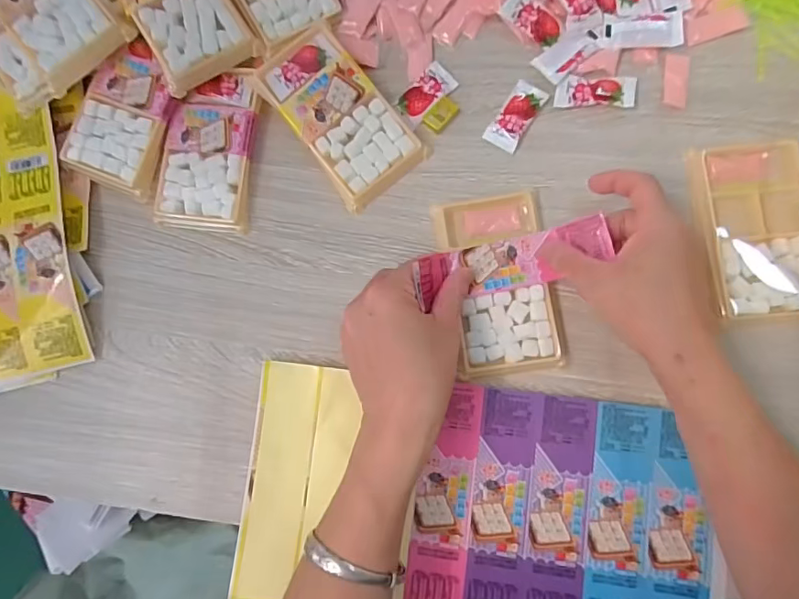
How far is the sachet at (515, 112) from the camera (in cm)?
39.3
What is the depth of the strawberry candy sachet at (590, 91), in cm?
38.9
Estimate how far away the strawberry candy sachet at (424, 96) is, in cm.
40.2
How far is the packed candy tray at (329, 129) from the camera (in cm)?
39.3
